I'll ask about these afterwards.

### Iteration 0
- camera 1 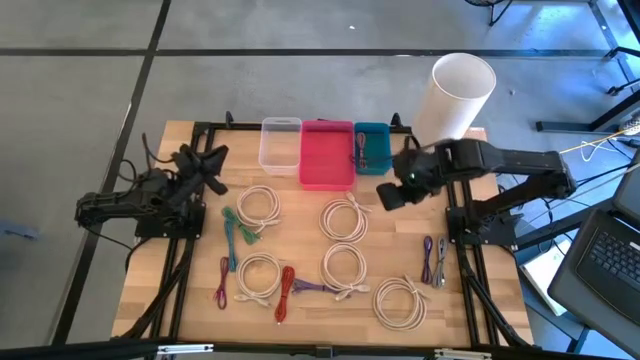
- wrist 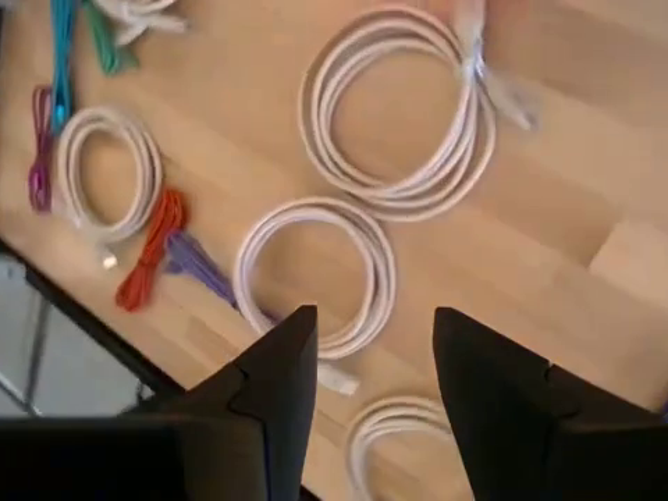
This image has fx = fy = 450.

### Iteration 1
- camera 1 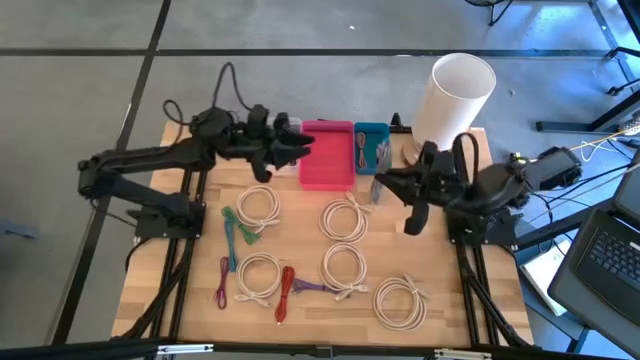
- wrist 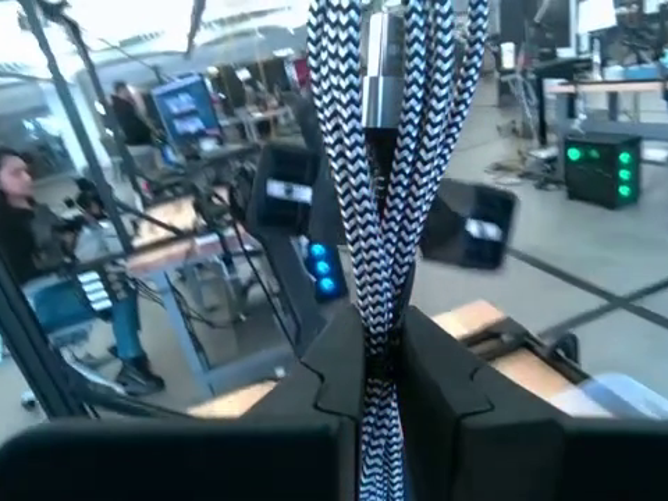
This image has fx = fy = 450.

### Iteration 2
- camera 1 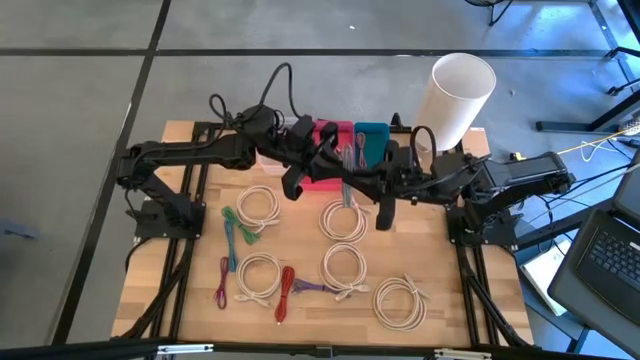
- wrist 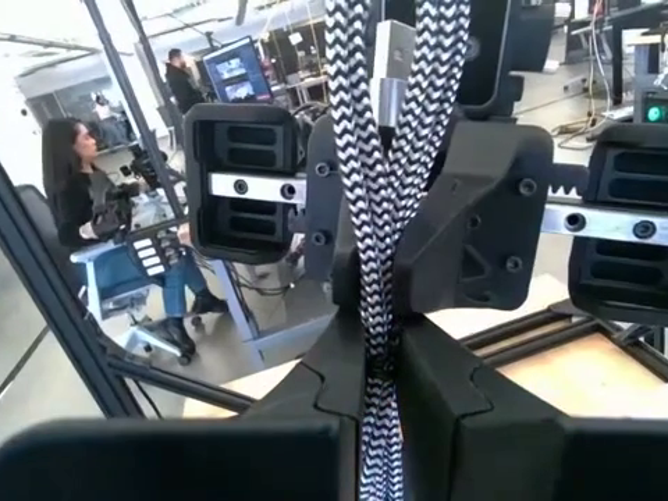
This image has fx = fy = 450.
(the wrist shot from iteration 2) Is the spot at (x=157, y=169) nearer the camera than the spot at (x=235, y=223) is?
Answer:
No
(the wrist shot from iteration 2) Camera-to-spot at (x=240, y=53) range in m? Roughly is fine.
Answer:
Depth: 3.02 metres.
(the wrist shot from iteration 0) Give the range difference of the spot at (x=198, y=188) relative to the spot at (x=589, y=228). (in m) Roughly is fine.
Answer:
Around 0.14 metres, I think.
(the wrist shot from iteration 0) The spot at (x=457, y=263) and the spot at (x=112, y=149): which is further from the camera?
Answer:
The spot at (x=112, y=149) is the more distant one.
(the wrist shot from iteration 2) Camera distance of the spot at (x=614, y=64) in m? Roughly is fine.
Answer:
Roughly 3.95 metres.
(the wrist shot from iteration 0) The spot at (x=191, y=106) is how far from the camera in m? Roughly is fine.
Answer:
About 0.43 metres from the camera.
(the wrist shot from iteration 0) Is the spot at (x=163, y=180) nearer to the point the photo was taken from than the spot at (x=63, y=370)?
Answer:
Yes
